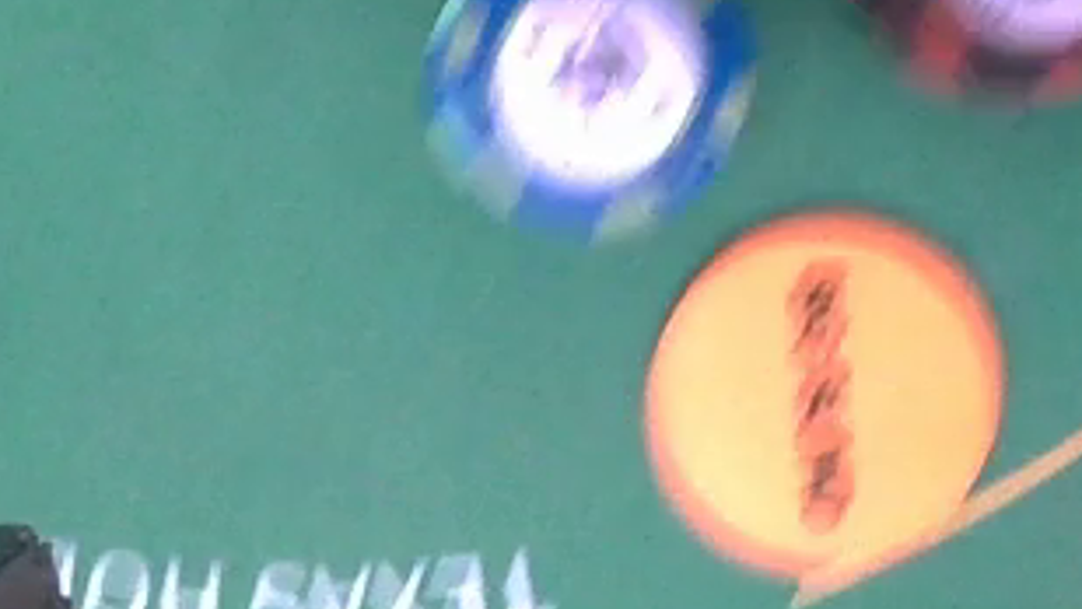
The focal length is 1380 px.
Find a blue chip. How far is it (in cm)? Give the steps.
Position in the image: (590, 57)
Edge pixels: (449, 2), (731, 143)
Size in pixels = √((731 - 449)² + (143 - 2)²) = 315 px
Physical size ≈ 4.2 cm
Distance from the camera = focal length × physical size / size in pixels = 1380 × 4.2 / 315 = 18.4 cm
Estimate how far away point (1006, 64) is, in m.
0.180
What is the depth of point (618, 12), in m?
0.180
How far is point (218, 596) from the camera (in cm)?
20.0
